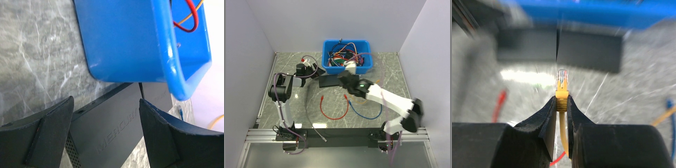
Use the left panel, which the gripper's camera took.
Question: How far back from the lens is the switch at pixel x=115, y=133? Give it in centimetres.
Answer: Approximately 19.5 centimetres.

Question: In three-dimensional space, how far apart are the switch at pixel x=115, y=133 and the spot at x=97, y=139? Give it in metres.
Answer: Approximately 0.036 metres.

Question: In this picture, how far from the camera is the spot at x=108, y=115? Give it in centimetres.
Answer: Approximately 18.8 centimetres.

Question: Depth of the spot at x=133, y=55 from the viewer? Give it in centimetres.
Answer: Approximately 13.0 centimetres.

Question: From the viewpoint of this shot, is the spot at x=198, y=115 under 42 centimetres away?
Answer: No.

